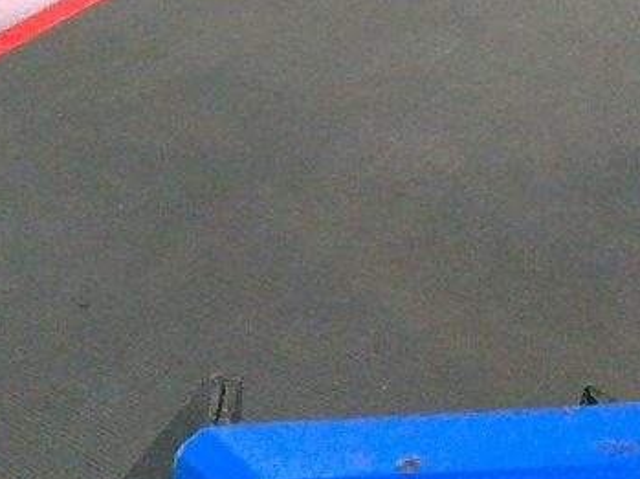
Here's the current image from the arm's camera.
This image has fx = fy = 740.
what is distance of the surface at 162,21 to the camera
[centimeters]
69
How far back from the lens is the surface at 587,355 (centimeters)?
36
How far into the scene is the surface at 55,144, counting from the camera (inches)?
21
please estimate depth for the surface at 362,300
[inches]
16
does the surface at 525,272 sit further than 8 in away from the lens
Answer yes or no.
Yes
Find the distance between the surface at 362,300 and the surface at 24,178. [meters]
0.26
